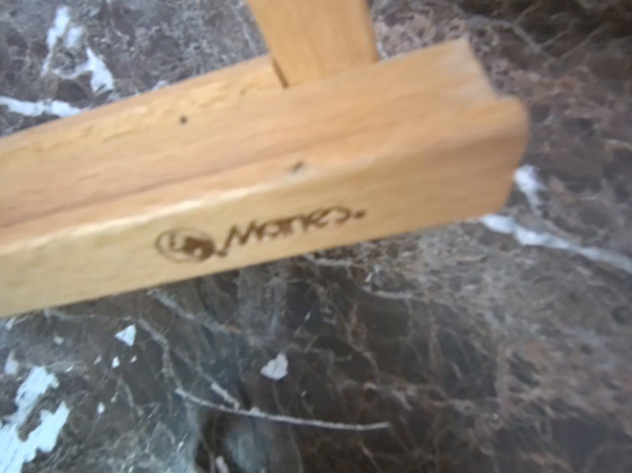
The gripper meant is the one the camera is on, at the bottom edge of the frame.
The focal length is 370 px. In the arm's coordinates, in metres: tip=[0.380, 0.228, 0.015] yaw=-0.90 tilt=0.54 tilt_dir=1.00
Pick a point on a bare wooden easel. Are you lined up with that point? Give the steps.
Bare wooden easel: pixel (313, 148)
Spot straight below the gripper: (322, 439)
Gap right in the picture ≈ 0.004 m
Gap up in the picture ≈ 0.065 m
Picture right, in the arm's axes = (cos(yaw), sin(yaw)) = (cos(-0.90), sin(-0.90)) = (0.622, -0.783)
Picture up, in the arm's axes = (-sin(yaw), cos(yaw)) = (0.783, 0.622)
Move = gap right × picture right + gap up × picture up = 0.004 × (0.622, -0.783) + 0.065 × (0.783, 0.622) = (0.053, 0.037) m
Goal = tip + move = (0.380, 0.228) + (0.053, 0.037) = (0.433, 0.265) m
Length of the move = √(0.053² + 0.037²) = 0.065 m
Lined up (within 0.02 m)? 0.065 ≥ 0.02, so no
